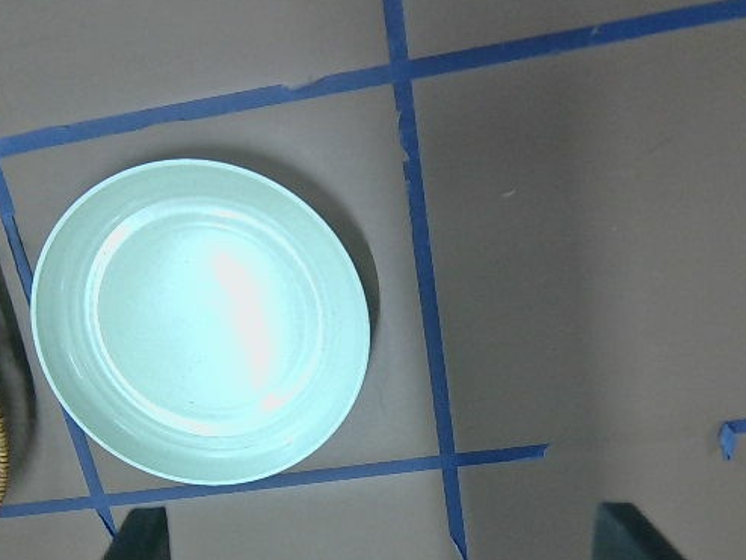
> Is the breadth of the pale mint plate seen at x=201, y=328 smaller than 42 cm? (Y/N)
Y
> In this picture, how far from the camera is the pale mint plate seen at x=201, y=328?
Approx. 0.425 m
